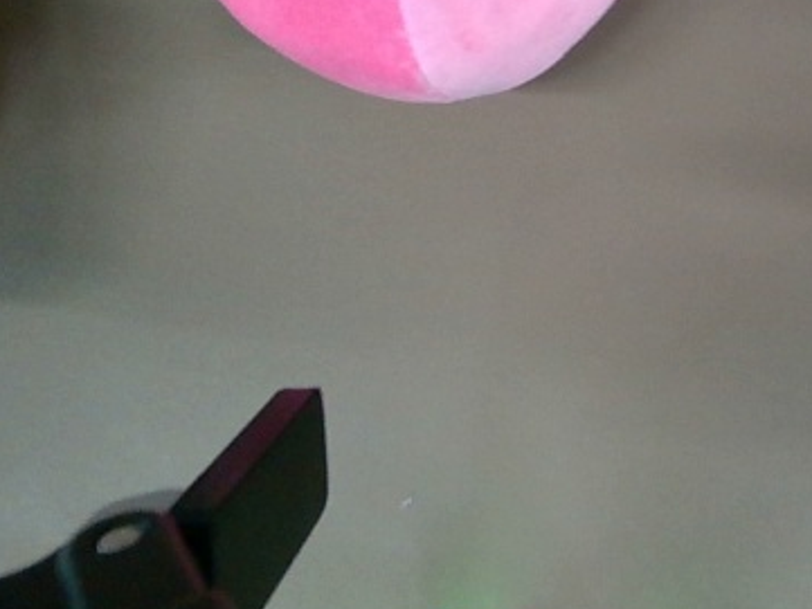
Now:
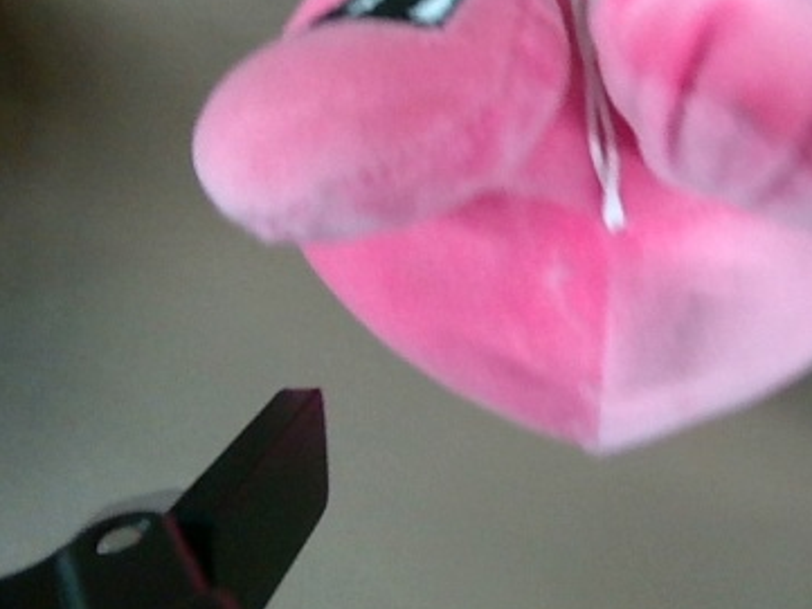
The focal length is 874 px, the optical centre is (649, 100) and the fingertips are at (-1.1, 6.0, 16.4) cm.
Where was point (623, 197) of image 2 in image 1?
out of view
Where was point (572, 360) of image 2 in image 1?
[386, 15]
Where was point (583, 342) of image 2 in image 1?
[388, 0]
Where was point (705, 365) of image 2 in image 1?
[466, 9]
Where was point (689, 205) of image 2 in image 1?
out of view
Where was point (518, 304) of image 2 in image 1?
out of view
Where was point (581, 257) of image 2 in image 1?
out of view
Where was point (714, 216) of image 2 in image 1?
out of view
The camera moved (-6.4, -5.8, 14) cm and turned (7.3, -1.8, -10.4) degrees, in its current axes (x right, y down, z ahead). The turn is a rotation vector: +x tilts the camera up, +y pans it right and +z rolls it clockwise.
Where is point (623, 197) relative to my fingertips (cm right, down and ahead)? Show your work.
Same point in image 1: out of view, so can't triangulate
Estimated depth ≈ 15.7 cm
Right of the camera = (x - centre x) × depth / focal length = (623 - 649) × 15.7 / 874 = -0.5 cm
Down from the camera = (y - centre y) × depth / focal length = (197 - 100) × 15.7 / 874 = 1.7 cm
From the fingertips = (right, down, depth) - fingertips = (-0.5, 1.7, 15.7) - (-1.1, 6.0, 16.4) = (0.6, -4.3, -0.7) cm
Between the fingers? no
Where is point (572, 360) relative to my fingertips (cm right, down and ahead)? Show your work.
Same point in image 1: (386, 15)
Lens distortion: small
Without the rotation = (386, 15) rotated by (-7.3, 1.8, 10.4) degrees = (427, 83)
Shift in y = 83 - 360 = -277 px
Pixels from centre = 83 - 100 = -17 px
Depth = (focal length × move down - pixels from centre × move ahead) / shift = (874 × (-5.8) - (-17) × 14) / (-277) = (-5069.2 - (-238)) / (-277) = -4831.2 / (-277) = 17.4 cm
Right of the camera = (x - centre x) × depth / focal length = (572 - 649) × 17.4 / 874 = -1.5 cm
Down from the camera = (y - centre y) × depth / focal length = (360 - 100) × 17.4 / 874 = 5.2 cm
From the fingertips = (right, down, depth) - fingertips = (-1.5, 5.2, 17.4) - (-1.1, 6.0, 16.4) = (-0.4, -0.8, 1.0) cm
Between the fingers? maybe
